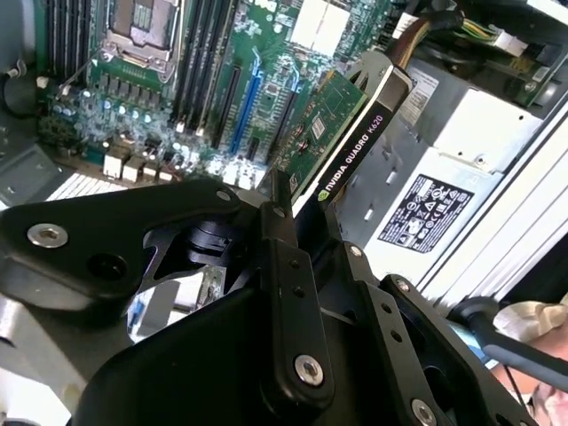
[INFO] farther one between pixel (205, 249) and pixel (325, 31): Pixel (325, 31)
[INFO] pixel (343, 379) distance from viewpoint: 7.4 centimetres
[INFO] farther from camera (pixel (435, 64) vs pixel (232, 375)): Pixel (435, 64)
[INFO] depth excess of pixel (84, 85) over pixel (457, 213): 7.7 centimetres
